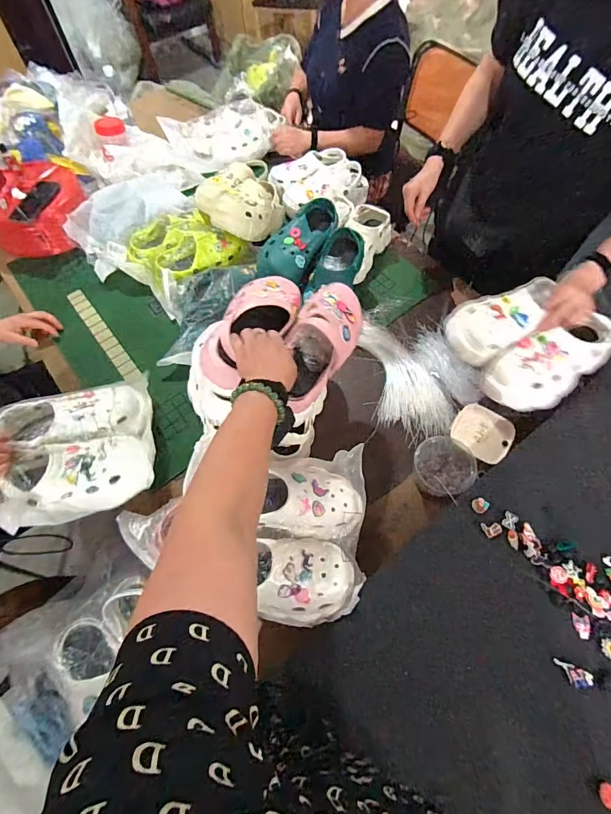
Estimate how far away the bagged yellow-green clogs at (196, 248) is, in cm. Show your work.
Edge pixels: (127, 249), (250, 255)
True size ≈ 31.5 cm
Size in the image = sqrt((250 - 127)^2 + (255 - 249)^2) = 123 px
Focal length ≈ 400 px
Distance from the camera = focal length * true size / size in the image = 400 * 31.5 / 123 = 102.4 cm
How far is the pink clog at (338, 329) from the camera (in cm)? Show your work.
Edge pixels: (357, 298), (288, 403)
True size ≈ 20.7 cm
Size in the image = sqrt((357 - 288)^2 + (403 - 298)^2) = 126 px
Distance from the camera = focal length * true size / size in the image = 400 * 20.7 / 126 = 65.7 cm
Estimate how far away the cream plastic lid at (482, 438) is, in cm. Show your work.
Edge pixels: (454, 419), (510, 449)
True size ≈ 12.7 cm
Size in the image = sqrt((510 - 454)^2 + (449 - 419)^2) = 64 px
Distance from the camera = focal length * true size / size in the image = 400 * 12.7 / 64 = 79.4 cm
